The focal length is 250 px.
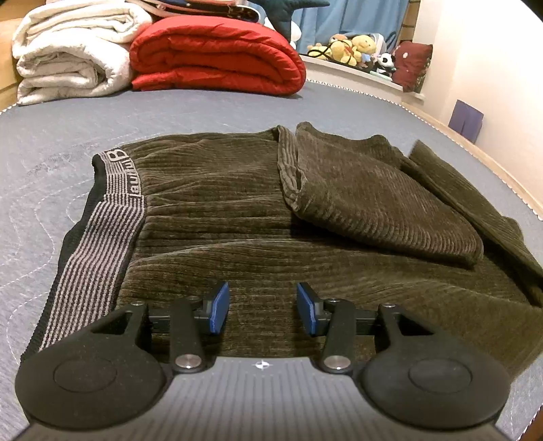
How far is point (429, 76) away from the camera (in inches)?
44.09

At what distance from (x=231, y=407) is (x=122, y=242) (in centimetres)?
14.8

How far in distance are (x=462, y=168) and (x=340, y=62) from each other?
0.994 metres

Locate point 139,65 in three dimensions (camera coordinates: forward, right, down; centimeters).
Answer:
(58.6, -38.5, -49.3)

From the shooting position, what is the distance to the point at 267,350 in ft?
0.419

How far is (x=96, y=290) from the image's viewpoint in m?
0.123

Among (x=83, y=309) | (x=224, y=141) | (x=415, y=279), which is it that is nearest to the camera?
(x=83, y=309)

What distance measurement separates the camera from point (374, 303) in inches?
6.29

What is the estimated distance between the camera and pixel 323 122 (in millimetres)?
560

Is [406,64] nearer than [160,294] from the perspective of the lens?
No

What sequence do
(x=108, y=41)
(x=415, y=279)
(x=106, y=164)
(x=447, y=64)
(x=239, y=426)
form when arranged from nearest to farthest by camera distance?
(x=239, y=426)
(x=415, y=279)
(x=106, y=164)
(x=108, y=41)
(x=447, y=64)

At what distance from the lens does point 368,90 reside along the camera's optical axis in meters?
1.206

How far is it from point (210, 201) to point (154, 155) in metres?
0.106

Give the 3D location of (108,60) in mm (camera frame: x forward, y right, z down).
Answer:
(511, -463, -486)

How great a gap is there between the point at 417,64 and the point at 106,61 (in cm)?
155.1

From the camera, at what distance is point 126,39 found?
531 millimetres

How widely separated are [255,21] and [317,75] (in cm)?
58.9

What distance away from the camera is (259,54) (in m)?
0.608

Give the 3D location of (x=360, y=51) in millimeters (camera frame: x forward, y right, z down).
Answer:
(1184, 574, -1063)

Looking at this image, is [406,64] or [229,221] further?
[406,64]

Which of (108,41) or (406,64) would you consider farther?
(406,64)

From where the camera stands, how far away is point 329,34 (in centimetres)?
142.0

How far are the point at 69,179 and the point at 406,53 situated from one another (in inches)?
68.47
